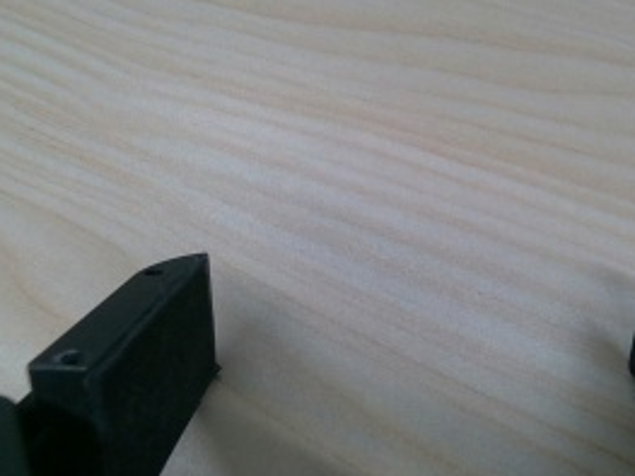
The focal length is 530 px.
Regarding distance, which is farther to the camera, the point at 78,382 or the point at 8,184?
the point at 8,184

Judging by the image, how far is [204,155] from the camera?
0.13 metres

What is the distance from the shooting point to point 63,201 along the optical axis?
126 millimetres

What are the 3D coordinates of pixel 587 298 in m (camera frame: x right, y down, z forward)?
(0.056, 0.013, 0.103)

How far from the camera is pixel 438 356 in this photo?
0.328 ft

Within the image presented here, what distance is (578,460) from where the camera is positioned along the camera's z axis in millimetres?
88

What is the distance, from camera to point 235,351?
4.12 inches

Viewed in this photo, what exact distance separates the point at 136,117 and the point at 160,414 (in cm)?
8.8

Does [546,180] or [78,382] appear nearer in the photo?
[78,382]

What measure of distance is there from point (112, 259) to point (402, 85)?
0.08 m

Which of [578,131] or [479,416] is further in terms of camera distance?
[578,131]

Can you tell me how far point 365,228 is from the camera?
11.6 cm

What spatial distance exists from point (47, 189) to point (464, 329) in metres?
0.10

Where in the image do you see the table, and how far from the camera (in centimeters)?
(464,100), 13.2 centimeters

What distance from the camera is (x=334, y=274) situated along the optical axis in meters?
0.11

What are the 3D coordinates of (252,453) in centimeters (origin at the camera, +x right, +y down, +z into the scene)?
(-1.1, 3.8, 9.5)

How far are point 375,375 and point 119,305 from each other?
0.05 meters

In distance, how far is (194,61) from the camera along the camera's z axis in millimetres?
147
